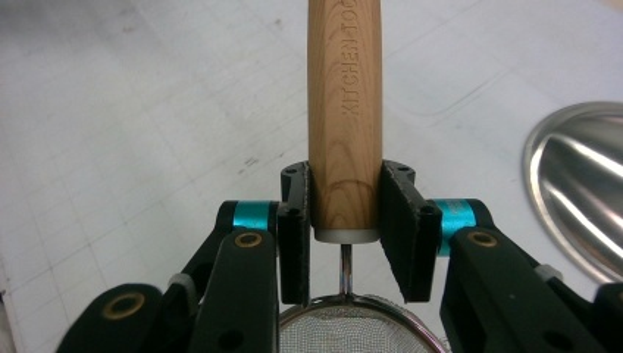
If I'm looking through this camera, how far away is the spot at pixel <369, 59>? Don't use digits.
Ten centimetres
At what distance from the camera does the spot at pixel <445, 190> appear? Don't use digits.
Twenty-one centimetres
am i right that the spot at pixel <594, 15> is further from camera than the spot at pixel <515, 205>
Yes
Say whether the spot at pixel <122, 171> is located less than 50 centimetres from the camera that shot this.
Yes
The spot at pixel <159, 137> and the spot at pixel <266, 339>: which of them is farther from the lens?
The spot at pixel <159, 137>
